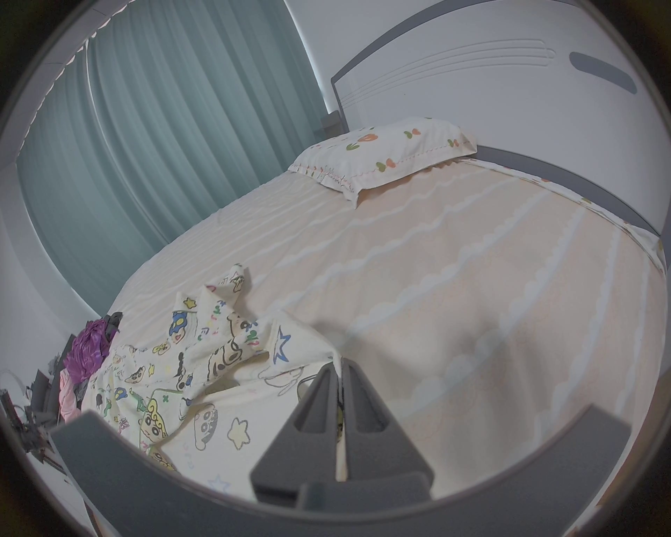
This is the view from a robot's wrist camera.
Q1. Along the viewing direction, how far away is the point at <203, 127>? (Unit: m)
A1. 0.884 meters

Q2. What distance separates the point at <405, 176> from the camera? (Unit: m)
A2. 0.366 meters

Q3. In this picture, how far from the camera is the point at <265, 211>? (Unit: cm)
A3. 51.8 centimeters

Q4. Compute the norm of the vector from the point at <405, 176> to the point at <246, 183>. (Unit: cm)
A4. 128.3 centimeters

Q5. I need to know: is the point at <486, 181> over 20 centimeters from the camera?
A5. yep

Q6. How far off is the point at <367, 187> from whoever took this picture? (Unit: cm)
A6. 31.7 centimeters

